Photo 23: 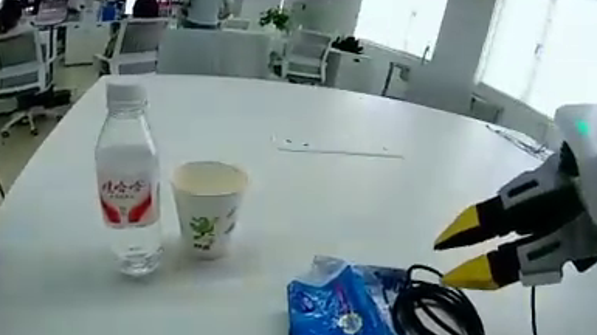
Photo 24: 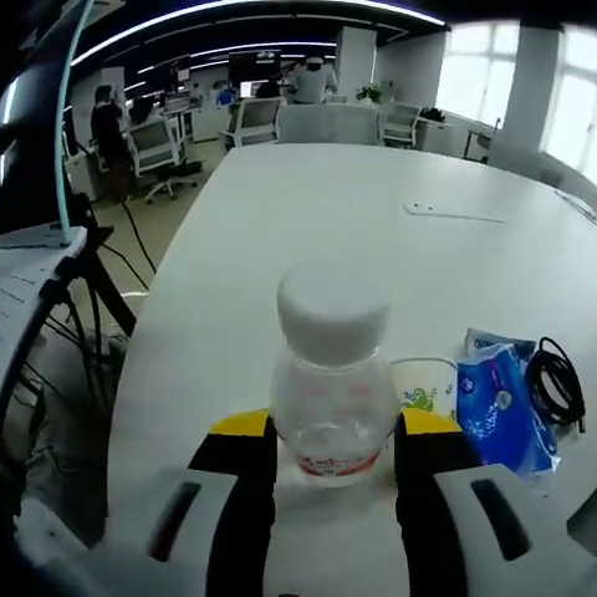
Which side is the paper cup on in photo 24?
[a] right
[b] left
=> a
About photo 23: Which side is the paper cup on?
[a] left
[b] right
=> a
